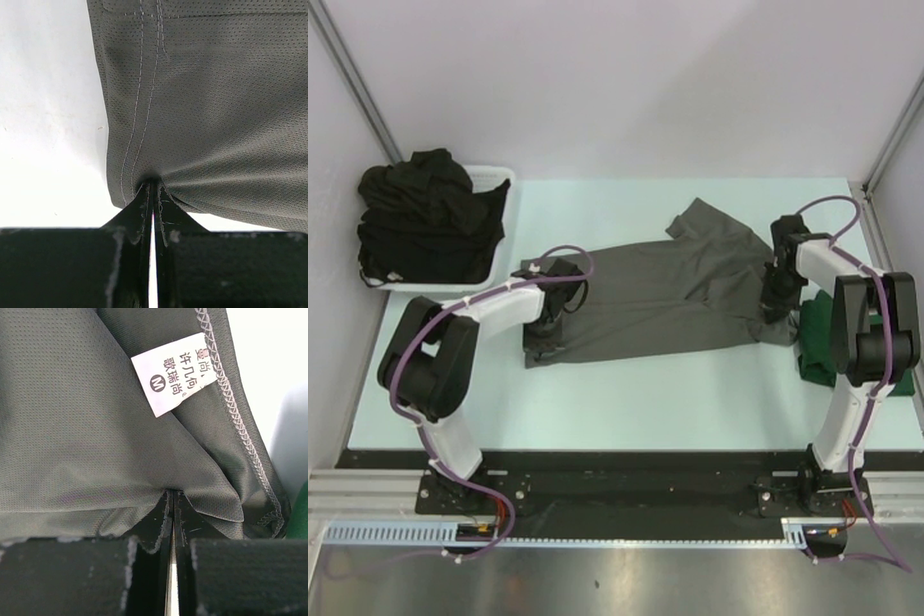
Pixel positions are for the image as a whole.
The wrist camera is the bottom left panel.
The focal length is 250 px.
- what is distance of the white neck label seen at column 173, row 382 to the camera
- It's 0.104 m away.
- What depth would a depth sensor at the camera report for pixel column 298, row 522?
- Its depth is about 0.113 m.
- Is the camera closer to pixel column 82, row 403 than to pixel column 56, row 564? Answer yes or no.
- No.
